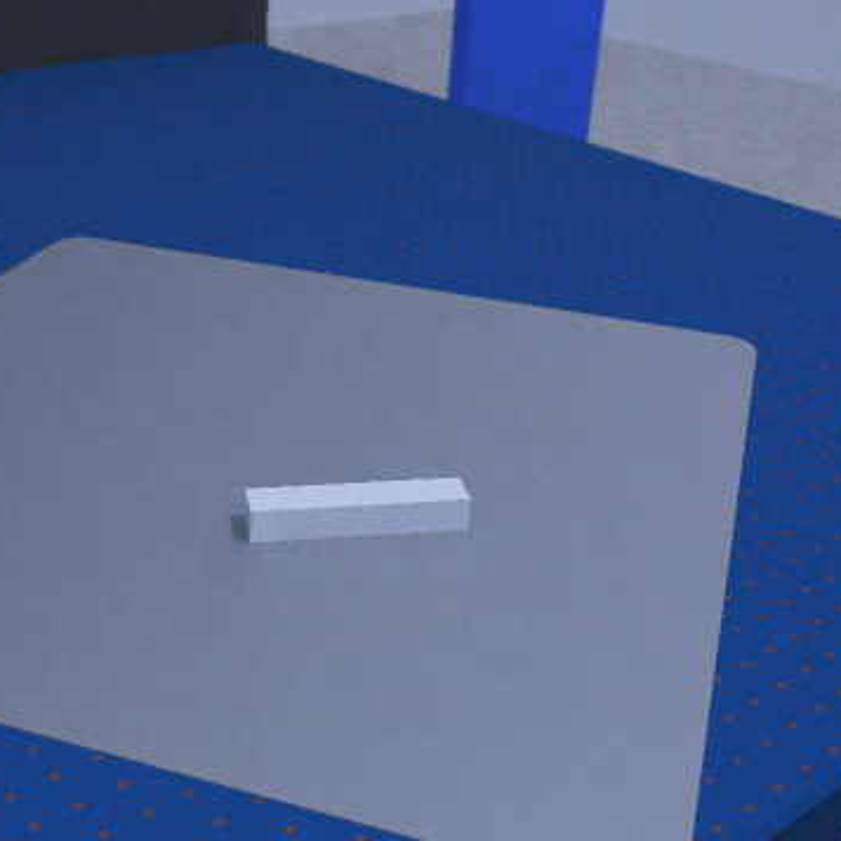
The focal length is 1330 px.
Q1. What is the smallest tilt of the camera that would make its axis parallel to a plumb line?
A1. around 63 degrees

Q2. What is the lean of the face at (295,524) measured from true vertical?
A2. around 0 degrees

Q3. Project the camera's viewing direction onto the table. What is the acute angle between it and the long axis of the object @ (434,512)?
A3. around 74 degrees

